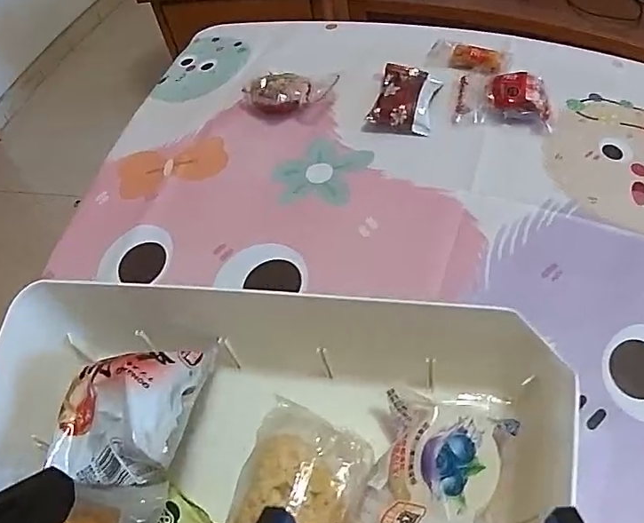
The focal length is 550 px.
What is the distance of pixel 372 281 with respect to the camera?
1.177 ft

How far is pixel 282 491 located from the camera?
0.845 ft

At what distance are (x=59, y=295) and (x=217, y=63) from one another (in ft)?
1.108

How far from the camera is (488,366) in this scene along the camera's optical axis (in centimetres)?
27.1

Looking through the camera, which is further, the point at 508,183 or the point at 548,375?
the point at 508,183

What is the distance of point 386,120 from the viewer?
1.430 feet

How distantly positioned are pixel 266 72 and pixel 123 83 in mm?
1552

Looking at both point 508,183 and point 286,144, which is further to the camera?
point 286,144

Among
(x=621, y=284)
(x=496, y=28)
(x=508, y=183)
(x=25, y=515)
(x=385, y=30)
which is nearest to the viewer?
(x=25, y=515)

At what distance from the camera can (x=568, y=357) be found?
0.303m

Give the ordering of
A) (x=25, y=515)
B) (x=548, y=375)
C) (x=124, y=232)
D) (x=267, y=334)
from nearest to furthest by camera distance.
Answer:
(x=25, y=515), (x=548, y=375), (x=267, y=334), (x=124, y=232)

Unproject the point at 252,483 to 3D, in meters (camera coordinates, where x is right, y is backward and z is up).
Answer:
(-0.039, -0.269, -0.115)

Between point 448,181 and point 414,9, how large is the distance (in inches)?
36.34

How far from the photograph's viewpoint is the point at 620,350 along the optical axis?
299 mm

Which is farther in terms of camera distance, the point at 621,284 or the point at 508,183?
the point at 508,183

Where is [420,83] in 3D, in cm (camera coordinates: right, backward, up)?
(7.9, -45.0, 15.6)

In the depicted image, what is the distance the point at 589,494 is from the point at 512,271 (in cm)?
15.3

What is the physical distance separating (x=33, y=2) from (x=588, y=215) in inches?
93.60

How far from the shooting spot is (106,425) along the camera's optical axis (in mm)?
267

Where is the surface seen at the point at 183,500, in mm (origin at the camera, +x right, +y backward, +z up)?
(-83, -281, -130)

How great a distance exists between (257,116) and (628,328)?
35.3 centimetres

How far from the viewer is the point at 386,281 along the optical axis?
0.357 m

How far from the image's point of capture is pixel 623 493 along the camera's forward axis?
25.0 cm
